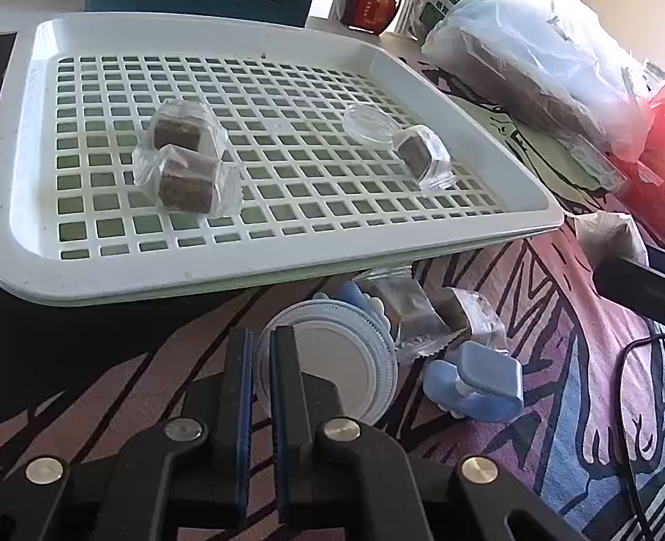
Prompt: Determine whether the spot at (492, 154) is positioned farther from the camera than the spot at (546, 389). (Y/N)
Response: Y.

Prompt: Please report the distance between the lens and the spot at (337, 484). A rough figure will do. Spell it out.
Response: Seventy-four millimetres.

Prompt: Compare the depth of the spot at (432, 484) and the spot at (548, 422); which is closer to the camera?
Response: The spot at (432, 484).

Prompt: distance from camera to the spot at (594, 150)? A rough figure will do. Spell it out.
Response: Four hundred forty-seven millimetres.

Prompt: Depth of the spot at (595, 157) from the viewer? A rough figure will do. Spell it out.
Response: Four hundred forty-seven millimetres.

